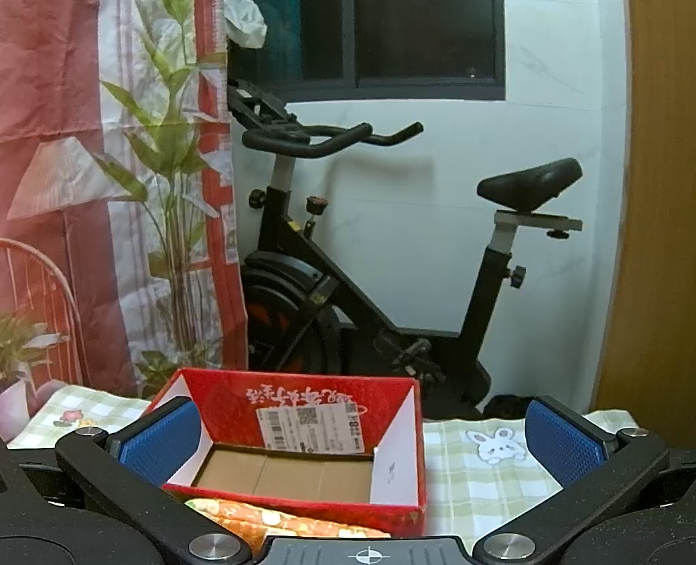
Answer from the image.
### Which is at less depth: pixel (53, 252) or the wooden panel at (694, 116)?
the wooden panel at (694, 116)

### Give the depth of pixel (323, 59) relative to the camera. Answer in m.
1.588 m

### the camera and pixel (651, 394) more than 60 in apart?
no

